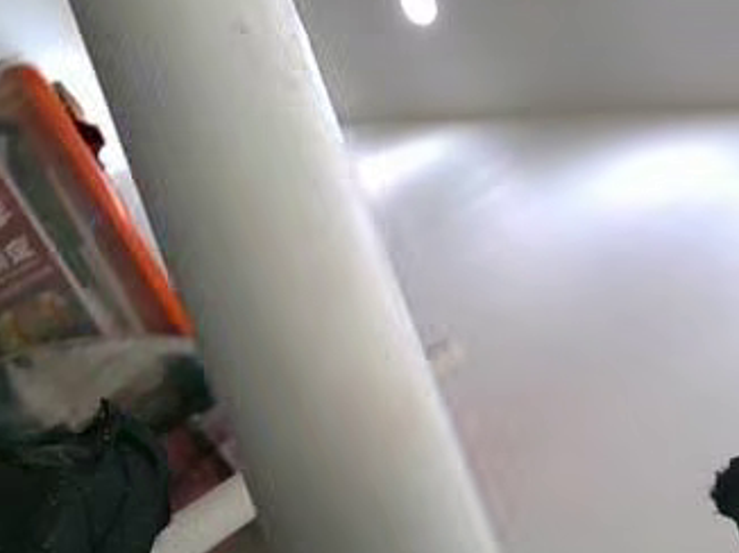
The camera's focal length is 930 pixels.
Input: Is the point at (14, 291) further away from the camera than the point at (57, 515)?
Options: Yes | No
Output: Yes
Input: Find the distance between the point at (87, 286) and the camera.
Options: 104.6 centimetres | 228.9 centimetres | 1096.4 centimetres | 501.0 centimetres
Output: 104.6 centimetres
Input: What is the depth value of the point at (112, 341)?
Options: 105.5 centimetres | 224.0 centimetres
Output: 105.5 centimetres
